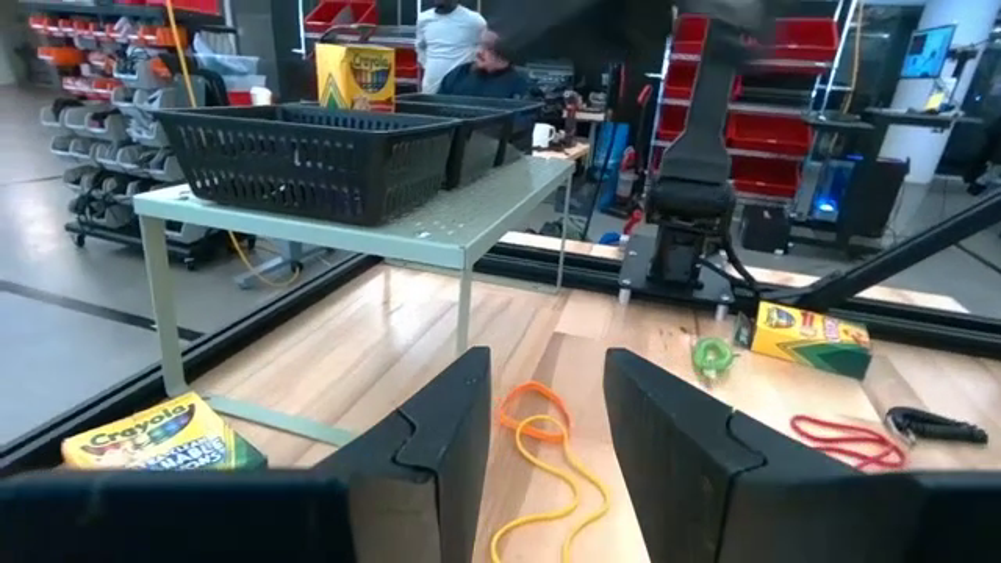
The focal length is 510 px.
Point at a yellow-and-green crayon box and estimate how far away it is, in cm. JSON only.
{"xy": [355, 68], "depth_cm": 38.4}
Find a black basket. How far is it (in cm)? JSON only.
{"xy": [318, 163], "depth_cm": 26.8}
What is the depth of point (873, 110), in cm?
317.4
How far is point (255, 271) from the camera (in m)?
2.563
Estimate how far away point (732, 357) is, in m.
0.468
